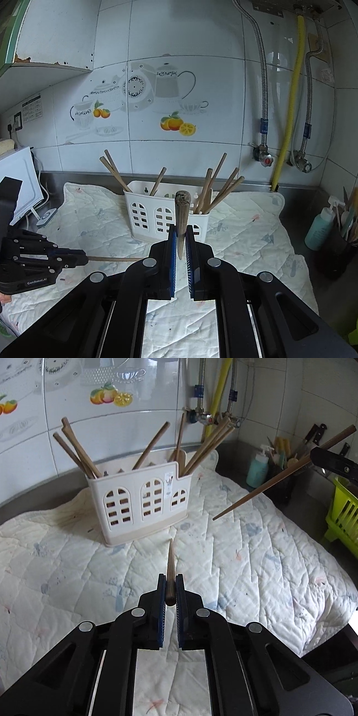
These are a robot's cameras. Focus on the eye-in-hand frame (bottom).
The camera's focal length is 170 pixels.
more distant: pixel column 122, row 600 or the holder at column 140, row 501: the holder at column 140, row 501
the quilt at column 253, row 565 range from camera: 301mm
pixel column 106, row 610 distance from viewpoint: 219mm
